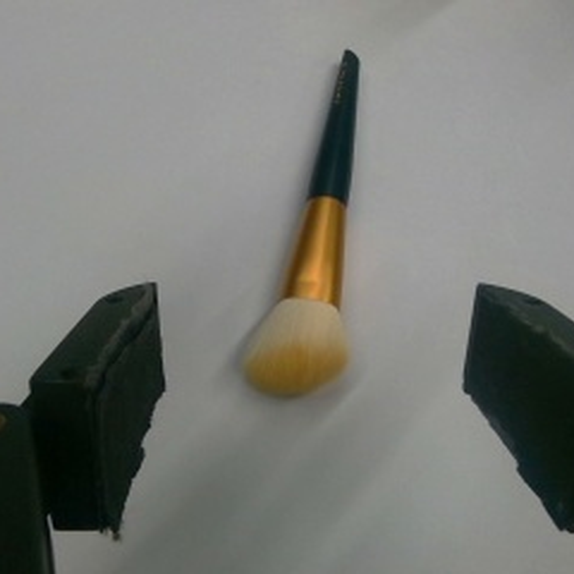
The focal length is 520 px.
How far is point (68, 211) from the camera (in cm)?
21.8
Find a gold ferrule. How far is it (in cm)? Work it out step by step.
Location: (314, 276)
Opposite edges: (295, 245), (342, 253)
Apparent span = sqrt((342 - 295)**2 + (253 - 245)**2) = 48 px
Real span ~ 1.8 cm
Depth = focal length * real span / apparent span = 520 * 1.8 / 48 = 19.5 cm
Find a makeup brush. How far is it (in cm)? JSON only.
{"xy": [297, 357], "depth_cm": 17.0}
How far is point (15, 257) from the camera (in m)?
0.206
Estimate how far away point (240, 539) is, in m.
0.161
